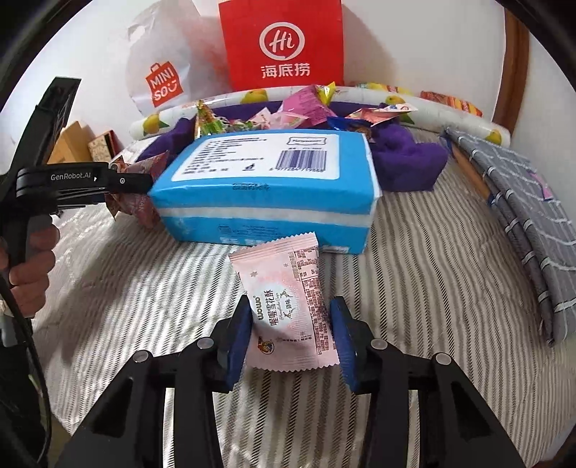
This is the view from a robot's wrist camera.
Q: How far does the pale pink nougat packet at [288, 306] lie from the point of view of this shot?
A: around 11.0 cm
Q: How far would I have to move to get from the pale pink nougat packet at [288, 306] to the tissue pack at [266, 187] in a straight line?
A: around 6.6 cm
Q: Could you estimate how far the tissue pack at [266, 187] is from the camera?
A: around 12.1 cm
